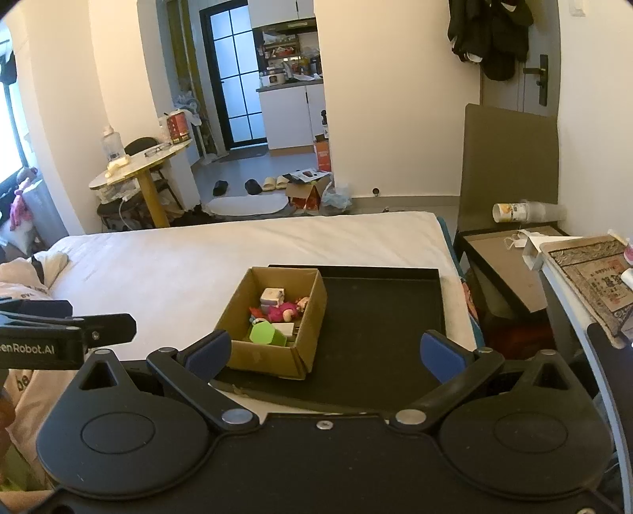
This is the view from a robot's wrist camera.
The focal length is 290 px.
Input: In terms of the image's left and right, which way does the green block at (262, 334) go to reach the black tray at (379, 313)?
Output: right
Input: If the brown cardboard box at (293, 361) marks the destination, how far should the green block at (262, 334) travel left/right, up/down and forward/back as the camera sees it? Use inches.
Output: 2.3 inches to the right, 1.1 inches down and 2.2 inches back
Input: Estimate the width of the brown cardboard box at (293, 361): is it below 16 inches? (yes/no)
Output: yes
